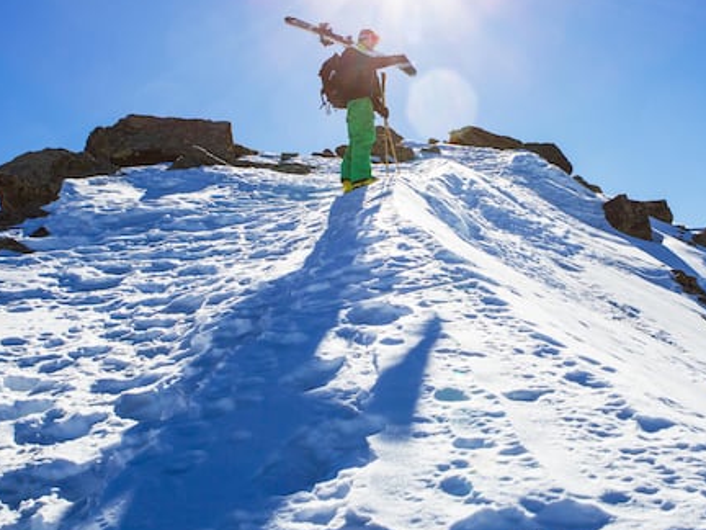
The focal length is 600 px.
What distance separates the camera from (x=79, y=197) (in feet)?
45.8

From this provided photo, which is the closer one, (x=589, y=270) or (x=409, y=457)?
(x=409, y=457)

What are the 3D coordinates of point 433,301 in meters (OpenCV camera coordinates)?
(0.83, 0.36, 5.98)

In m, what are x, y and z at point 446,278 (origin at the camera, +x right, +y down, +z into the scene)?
(1.08, 0.14, 6.66)

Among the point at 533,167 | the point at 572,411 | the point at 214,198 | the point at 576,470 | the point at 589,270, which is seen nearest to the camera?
the point at 576,470

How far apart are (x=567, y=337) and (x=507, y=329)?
0.63 meters

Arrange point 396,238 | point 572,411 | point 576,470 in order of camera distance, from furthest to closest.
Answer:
point 396,238, point 572,411, point 576,470

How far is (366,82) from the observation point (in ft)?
42.6

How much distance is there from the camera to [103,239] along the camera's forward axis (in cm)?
1156

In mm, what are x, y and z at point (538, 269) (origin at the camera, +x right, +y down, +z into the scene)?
(3566, 72, 11058)

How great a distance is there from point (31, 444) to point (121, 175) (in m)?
12.7

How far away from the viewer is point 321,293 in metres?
7.03

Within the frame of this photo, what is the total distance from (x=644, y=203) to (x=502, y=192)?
10.7 metres

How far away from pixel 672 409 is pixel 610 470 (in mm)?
1228

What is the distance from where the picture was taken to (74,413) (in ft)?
17.6

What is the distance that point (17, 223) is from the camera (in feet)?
39.6

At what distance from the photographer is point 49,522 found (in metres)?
3.97

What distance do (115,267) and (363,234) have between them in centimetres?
399

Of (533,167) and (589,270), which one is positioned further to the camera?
(533,167)

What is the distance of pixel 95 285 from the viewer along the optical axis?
30.2ft

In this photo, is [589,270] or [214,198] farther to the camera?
[214,198]

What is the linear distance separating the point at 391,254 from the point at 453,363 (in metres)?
3.24

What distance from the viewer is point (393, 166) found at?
63.6 feet
